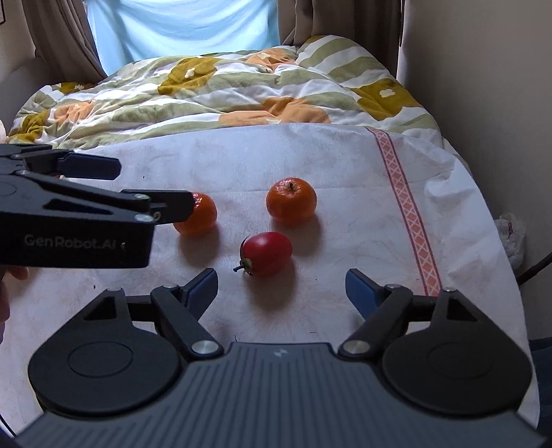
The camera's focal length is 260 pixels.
Query: Please determine how far apart the cloth at (401, 212) and the large orange at (290, 200) are. Measure in centimetres. Just the number.
Result: 10
Query: To grasp the large orange at (290, 200), what opening width is needed in centimetres? Just the number.
Result: 4
Query: What distance separates the large orange at (290, 200) from the camera in centimetres? Just the number.
Result: 19
